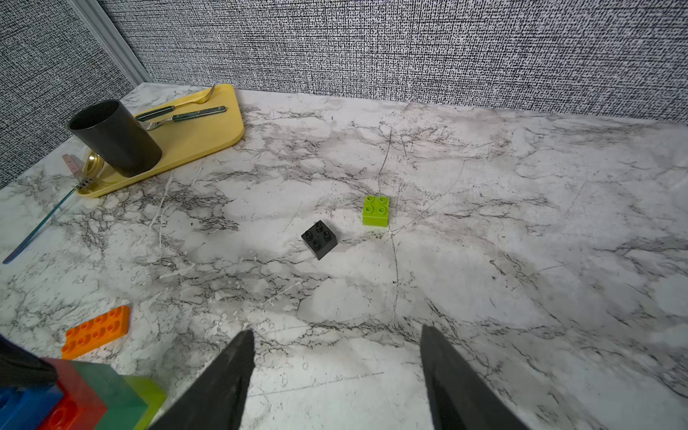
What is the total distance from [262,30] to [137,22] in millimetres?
367

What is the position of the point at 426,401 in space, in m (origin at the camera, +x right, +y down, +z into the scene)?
(0.080, 0.158, 0.211)

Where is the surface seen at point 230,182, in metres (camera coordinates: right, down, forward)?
(-0.176, -0.041, 0.403)

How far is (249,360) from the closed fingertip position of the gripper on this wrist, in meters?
0.035

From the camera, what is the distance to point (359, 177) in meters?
0.369

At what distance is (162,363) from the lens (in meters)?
0.259

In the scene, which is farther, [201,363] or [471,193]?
[471,193]

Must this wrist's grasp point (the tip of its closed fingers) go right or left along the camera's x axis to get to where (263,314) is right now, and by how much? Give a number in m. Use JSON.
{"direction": "left", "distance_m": 0.082}

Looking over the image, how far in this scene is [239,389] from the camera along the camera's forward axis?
3.35 inches

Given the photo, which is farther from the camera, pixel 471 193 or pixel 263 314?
pixel 471 193

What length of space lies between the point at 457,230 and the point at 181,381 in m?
0.344

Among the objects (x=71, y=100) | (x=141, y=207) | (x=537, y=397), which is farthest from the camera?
(x=71, y=100)

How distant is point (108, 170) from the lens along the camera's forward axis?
45.9 centimetres

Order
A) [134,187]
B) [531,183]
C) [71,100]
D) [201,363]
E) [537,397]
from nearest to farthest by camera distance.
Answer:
[537,397], [201,363], [531,183], [134,187], [71,100]

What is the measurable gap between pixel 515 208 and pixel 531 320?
128mm

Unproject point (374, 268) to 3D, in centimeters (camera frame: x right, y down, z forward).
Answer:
(4.6, 6.6, 28.5)

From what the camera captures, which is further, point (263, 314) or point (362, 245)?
point (362, 245)

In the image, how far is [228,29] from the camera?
515mm

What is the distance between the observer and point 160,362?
260 mm

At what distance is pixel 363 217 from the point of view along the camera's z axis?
0.308 metres

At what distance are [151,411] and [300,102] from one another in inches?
19.27

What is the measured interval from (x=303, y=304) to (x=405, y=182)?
21.0cm

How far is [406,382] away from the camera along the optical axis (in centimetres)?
22.0

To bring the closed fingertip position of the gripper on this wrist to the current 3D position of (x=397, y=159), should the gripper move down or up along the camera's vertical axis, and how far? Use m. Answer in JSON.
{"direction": "up", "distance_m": 0.122}

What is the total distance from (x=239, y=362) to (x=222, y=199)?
1.115 feet

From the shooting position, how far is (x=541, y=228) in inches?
11.18

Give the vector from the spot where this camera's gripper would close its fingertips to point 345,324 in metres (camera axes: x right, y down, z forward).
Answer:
(0.010, 0.064, 0.160)
